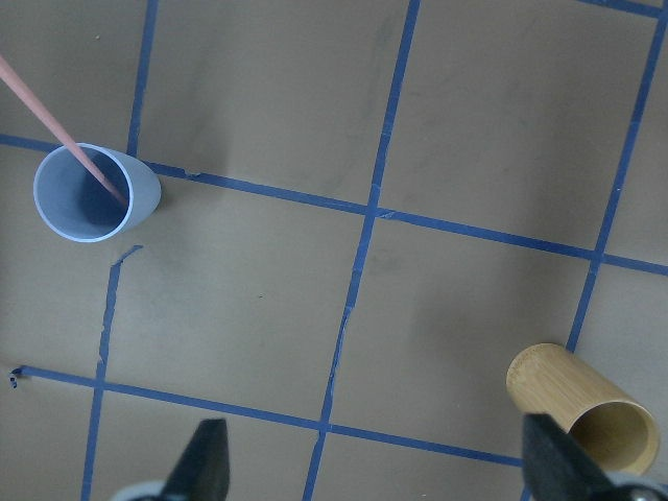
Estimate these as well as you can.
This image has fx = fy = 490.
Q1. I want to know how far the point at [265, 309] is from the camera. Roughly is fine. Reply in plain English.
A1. Around 50 centimetres.

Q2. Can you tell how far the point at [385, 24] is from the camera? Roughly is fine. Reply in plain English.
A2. The camera is 46 centimetres from the point at [385, 24].

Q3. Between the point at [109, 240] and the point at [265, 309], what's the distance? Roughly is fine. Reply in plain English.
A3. Approximately 17 centimetres.

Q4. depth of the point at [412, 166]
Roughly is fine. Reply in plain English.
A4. 48 centimetres or so.

